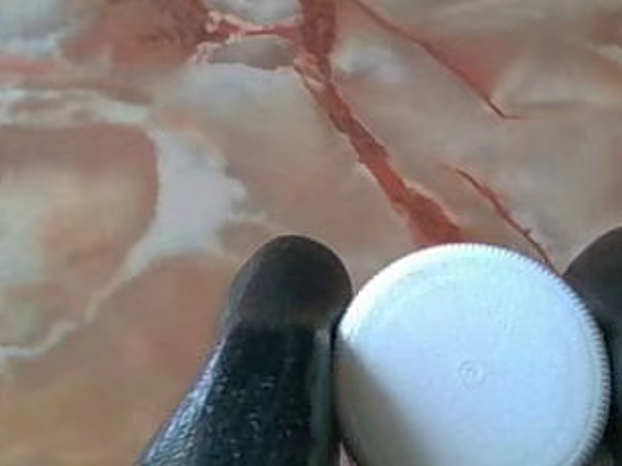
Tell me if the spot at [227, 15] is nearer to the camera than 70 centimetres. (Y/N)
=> Y
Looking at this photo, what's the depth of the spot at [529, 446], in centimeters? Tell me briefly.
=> Close to 7.6 centimetres.
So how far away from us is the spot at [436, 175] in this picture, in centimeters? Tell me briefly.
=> Approximately 24.3 centimetres.
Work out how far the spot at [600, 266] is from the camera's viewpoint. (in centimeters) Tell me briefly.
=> Roughly 9.2 centimetres.
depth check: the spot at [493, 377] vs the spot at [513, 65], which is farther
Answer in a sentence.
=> The more distant is the spot at [513, 65].
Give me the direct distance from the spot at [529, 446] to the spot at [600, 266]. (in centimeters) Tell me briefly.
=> Around 2.6 centimetres, point to point.
